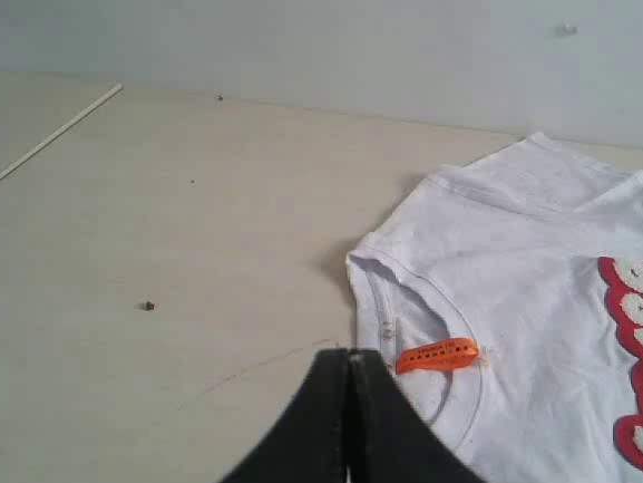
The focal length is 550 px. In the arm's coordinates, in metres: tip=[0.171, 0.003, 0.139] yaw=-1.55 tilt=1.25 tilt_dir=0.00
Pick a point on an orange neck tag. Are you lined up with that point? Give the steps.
Orange neck tag: at (437, 355)
Going straight down, the gripper lands: below the picture
Error right in the picture ≈ 0.067 m
Error up in the picture ≈ 0.147 m
Picture right, in the arm's axes = (cos(yaw), sin(yaw)) = (cos(-1.55), sin(-1.55)) = (0.021, -1.000)
Picture up, in the arm's axes = (-sin(yaw), cos(yaw)) = (1.000, 0.021)
Move = error right * picture right + error up * picture up = 0.067 * (0.021, -1.000) + 0.147 * (1.000, 0.021) = (0.148, -0.064) m
Goal = tip + move = (0.171, 0.003) + (0.148, -0.064) = (0.319, -0.061) m
Length of the move = sqrt(0.148^2 + (-0.064)^2) = 0.161 m
Lined up (within 0.02 m)? 0.161 >= 0.02, so no
